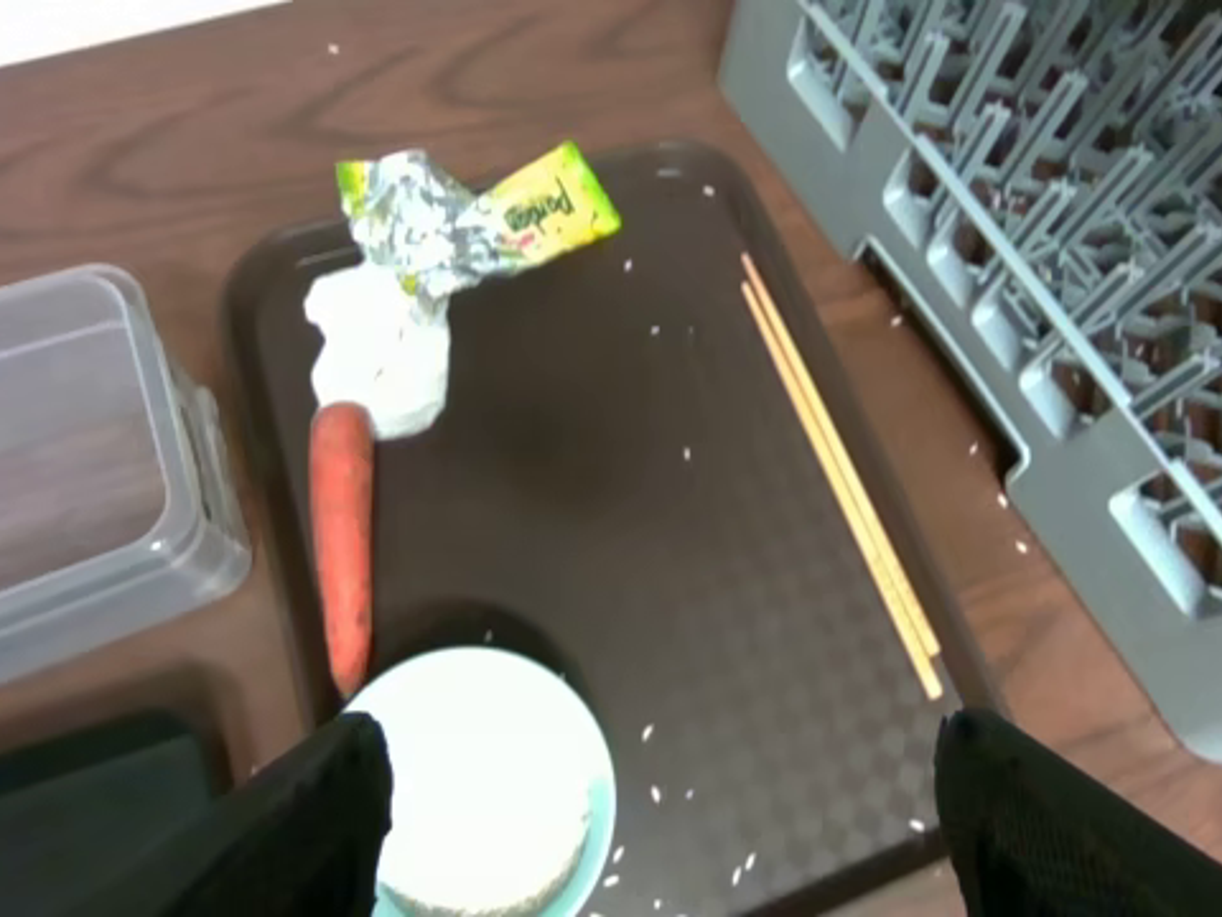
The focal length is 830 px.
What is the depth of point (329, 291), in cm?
42.3
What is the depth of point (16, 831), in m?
0.342
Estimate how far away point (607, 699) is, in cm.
38.2
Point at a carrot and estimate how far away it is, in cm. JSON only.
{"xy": [339, 434], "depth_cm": 39.1}
